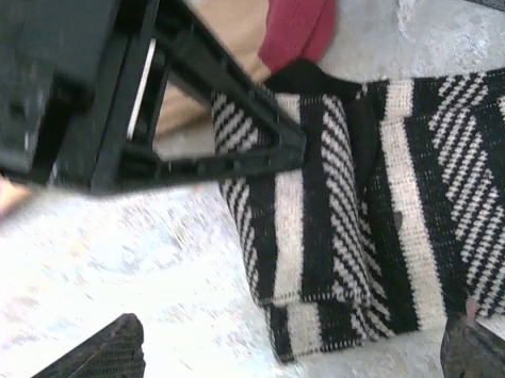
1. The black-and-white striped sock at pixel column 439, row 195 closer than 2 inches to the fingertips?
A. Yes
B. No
B
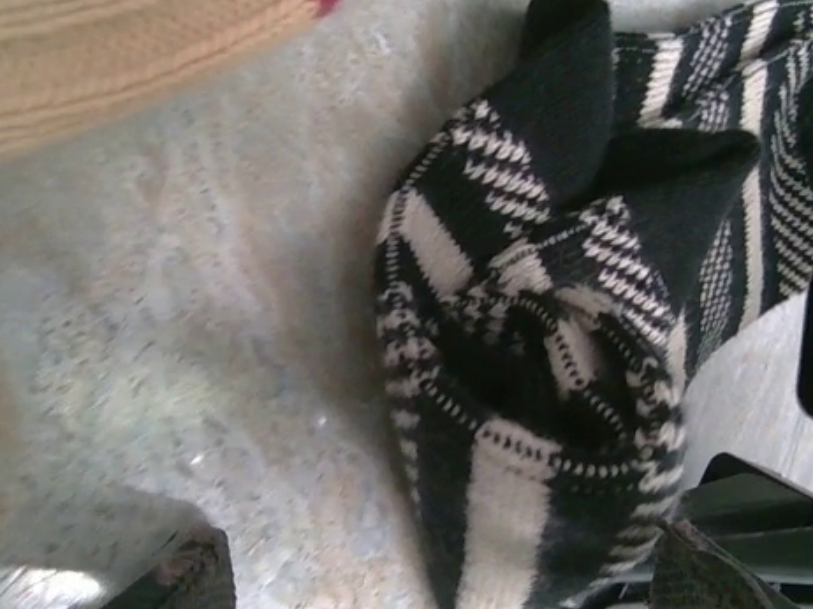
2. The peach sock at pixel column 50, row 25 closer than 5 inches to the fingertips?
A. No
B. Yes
B
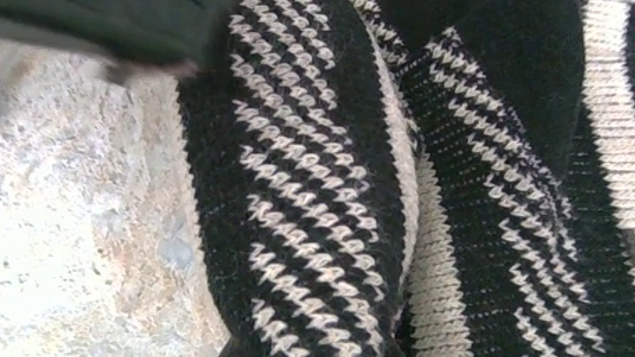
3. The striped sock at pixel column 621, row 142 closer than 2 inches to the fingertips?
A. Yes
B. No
B
